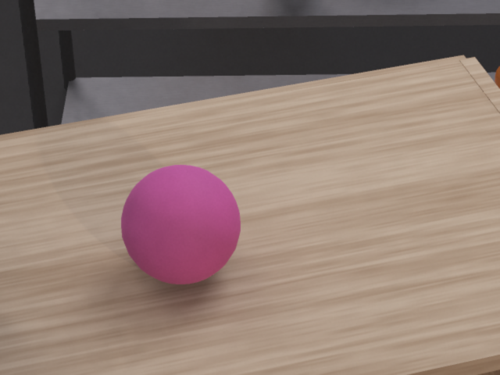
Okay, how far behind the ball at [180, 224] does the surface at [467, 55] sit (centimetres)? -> 197.2 centimetres
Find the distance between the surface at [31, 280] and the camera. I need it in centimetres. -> 51.6 centimetres
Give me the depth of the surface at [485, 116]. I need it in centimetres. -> 59.1 centimetres
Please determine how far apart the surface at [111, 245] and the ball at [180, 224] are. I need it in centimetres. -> 5.1 centimetres
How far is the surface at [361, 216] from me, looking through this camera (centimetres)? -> 54.1 centimetres
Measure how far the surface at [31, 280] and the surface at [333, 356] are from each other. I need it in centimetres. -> 10.8 centimetres
